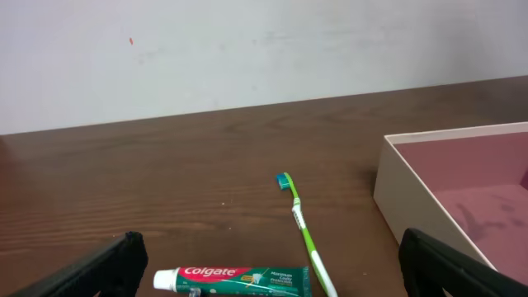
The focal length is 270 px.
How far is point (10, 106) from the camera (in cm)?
57.1
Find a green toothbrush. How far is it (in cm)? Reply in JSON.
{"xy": [285, 181], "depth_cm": 37.5}
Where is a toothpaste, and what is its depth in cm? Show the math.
Pixel: (262, 280)
Edges: (153, 281), (308, 281)
Size in the image = 308 - 153 = 155 px
Actual size ≈ 14.8 cm
Distance from the camera = focal length × actual size / size in the image = 270 × 14.8 / 155 = 25.8 cm
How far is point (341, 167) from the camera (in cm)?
40.4
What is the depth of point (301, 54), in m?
0.57
